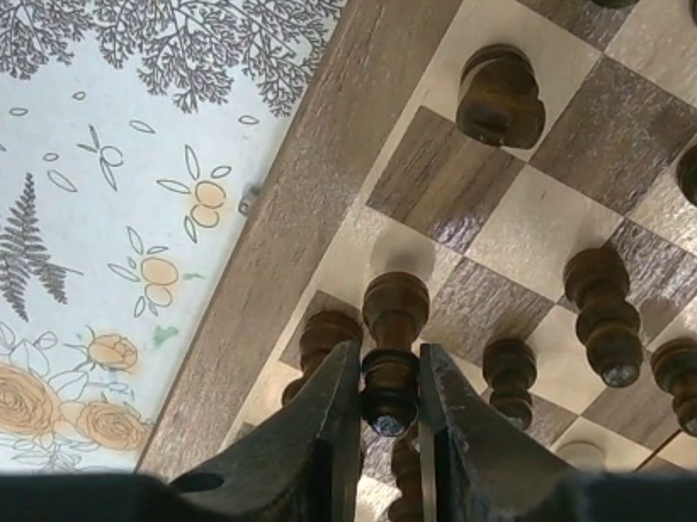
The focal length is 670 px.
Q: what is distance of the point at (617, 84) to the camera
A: Looks like 14.9 cm.
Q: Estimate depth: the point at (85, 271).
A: The point at (85, 271) sits about 23.2 cm away.
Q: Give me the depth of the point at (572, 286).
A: About 16.7 cm from the camera.
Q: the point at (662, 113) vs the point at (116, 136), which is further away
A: It would be the point at (116, 136).
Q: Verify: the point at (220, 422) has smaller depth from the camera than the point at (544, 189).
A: nope
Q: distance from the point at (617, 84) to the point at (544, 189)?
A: Roughly 3.0 cm in a straight line.
